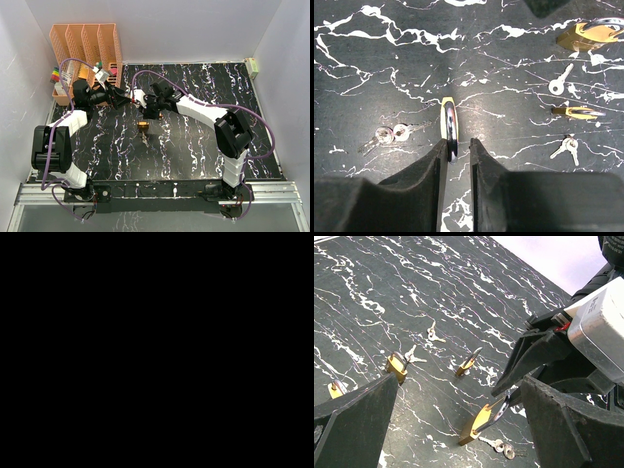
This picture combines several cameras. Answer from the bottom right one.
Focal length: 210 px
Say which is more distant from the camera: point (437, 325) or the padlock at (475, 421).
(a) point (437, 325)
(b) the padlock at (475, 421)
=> (a)
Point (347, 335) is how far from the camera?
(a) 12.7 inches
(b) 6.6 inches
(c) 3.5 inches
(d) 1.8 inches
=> (a)
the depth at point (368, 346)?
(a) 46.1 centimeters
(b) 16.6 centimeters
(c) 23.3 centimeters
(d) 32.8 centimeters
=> (d)
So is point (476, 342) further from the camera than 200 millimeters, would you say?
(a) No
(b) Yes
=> (b)
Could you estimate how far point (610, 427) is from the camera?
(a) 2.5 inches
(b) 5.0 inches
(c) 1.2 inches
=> (a)
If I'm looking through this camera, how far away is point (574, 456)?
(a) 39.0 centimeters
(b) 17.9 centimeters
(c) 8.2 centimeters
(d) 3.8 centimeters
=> (c)
